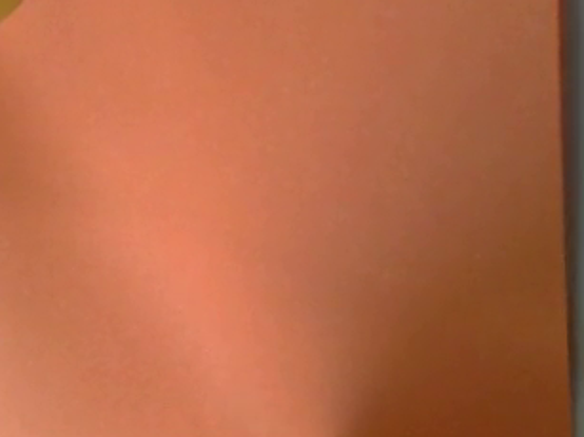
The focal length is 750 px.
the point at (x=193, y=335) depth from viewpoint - 3.6 inches.
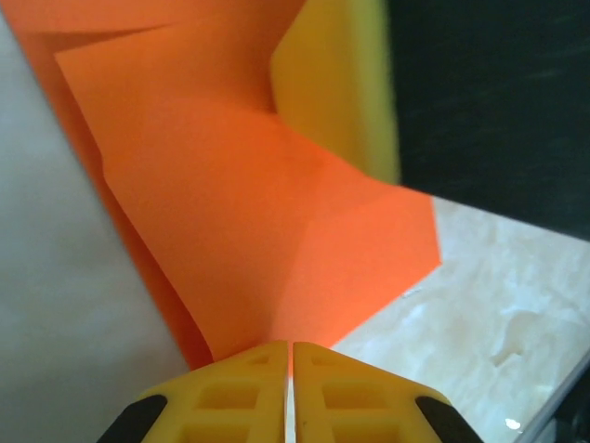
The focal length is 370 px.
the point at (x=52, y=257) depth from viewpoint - 2.7 inches.
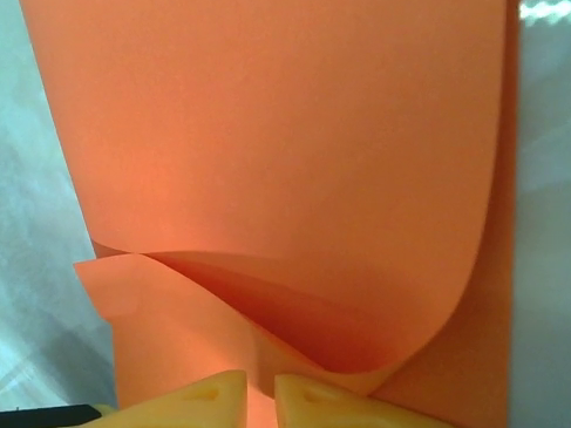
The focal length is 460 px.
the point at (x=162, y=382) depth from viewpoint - 4.3 inches.
